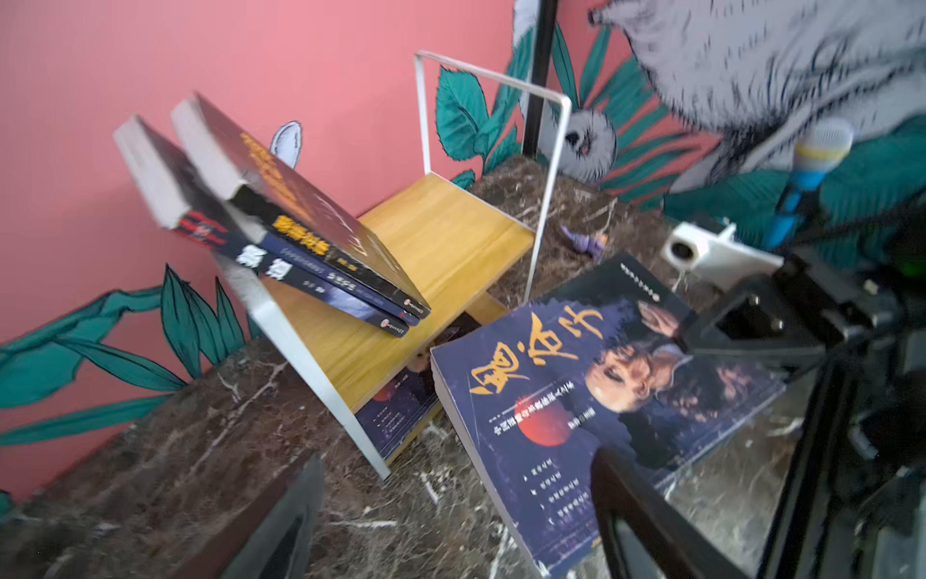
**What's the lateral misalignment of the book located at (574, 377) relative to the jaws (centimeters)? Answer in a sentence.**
The left/right displacement of the book located at (574, 377) relative to the tool tip is 8.9 centimeters right.

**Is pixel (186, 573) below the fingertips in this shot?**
Yes.

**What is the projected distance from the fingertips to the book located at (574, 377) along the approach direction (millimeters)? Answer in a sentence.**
For the fingertips to be even with the book located at (574, 377), the arm must advance 124 millimeters.

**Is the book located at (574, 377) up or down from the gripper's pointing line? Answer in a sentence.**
To aim directly at the book located at (574, 377), the end effector must shift, in its own frame, down.

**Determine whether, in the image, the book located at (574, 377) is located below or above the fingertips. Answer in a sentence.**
The book located at (574, 377) appears above the fingertips in the image.

